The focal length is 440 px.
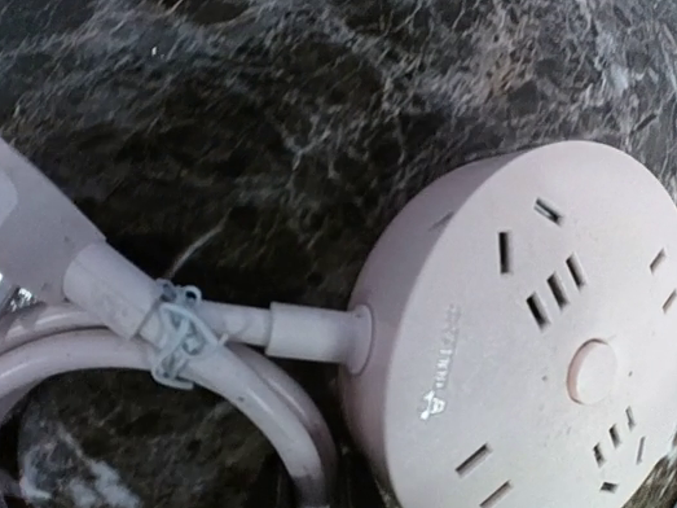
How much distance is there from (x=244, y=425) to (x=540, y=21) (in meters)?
0.140

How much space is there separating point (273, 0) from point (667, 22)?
0.164m

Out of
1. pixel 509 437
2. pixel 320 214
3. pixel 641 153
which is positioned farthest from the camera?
pixel 641 153

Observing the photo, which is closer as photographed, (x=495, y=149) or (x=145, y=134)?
(x=145, y=134)

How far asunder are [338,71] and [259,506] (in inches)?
3.68

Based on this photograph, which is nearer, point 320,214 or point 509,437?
point 509,437

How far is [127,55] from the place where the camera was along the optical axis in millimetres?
86

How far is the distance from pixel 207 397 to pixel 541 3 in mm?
146

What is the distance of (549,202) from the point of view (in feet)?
0.259

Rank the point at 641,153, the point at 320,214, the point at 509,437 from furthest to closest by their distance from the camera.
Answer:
the point at 641,153 > the point at 320,214 > the point at 509,437

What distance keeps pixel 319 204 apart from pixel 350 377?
0.126ft

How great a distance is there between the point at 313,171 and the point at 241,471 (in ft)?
0.237

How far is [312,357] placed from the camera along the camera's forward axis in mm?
81

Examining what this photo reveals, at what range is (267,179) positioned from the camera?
3.75 inches

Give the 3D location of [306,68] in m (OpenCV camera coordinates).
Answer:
(-0.007, -0.043, 0.097)

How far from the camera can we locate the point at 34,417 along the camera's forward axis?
0.082 metres

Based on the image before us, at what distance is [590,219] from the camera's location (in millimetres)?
81

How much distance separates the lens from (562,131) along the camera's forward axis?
0.382 feet

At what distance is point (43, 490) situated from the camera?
8.3cm

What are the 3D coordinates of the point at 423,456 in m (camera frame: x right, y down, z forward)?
(0.016, 0.036, 0.073)

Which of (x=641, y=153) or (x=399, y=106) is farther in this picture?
(x=641, y=153)

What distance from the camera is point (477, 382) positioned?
0.076 meters

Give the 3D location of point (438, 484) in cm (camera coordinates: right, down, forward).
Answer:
(1.9, 4.3, 7.4)
